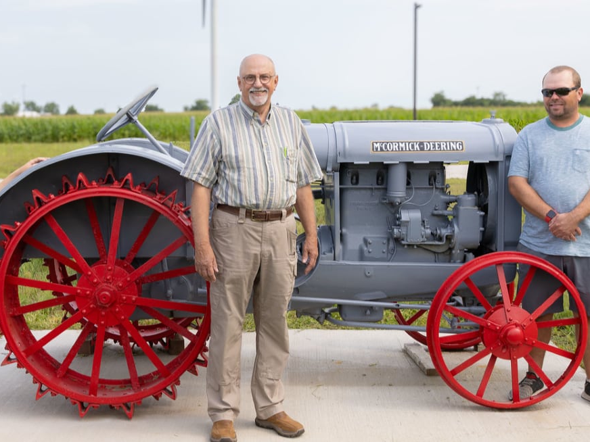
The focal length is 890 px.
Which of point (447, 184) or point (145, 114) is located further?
point (145, 114)

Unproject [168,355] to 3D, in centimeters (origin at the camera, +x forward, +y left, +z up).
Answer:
(528, 75, -80)

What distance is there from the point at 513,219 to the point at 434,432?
118 centimetres

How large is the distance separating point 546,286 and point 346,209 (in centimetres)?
103

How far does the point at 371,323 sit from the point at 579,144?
4.27 feet

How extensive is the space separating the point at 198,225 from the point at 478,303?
1.79 metres

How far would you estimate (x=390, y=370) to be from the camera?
16.7ft

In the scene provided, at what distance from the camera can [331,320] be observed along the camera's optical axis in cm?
453

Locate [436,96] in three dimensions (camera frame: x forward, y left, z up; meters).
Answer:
(42.32, -6.60, 5.83)

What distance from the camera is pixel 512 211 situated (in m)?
4.56

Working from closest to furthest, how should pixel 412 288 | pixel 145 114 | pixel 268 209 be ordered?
1. pixel 268 209
2. pixel 412 288
3. pixel 145 114

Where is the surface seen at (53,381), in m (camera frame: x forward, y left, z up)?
(4.16, 1.14, -0.76)

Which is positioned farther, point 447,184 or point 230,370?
point 447,184

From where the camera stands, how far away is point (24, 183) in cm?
422

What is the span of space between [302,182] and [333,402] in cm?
123

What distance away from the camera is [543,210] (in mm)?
4211

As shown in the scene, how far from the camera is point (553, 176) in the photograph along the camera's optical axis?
4214mm

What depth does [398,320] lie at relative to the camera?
5170 millimetres

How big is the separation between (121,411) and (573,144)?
248 cm

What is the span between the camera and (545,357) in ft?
17.4

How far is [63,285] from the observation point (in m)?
4.00

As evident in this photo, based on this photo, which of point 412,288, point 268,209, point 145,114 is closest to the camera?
point 268,209

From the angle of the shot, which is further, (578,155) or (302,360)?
(302,360)
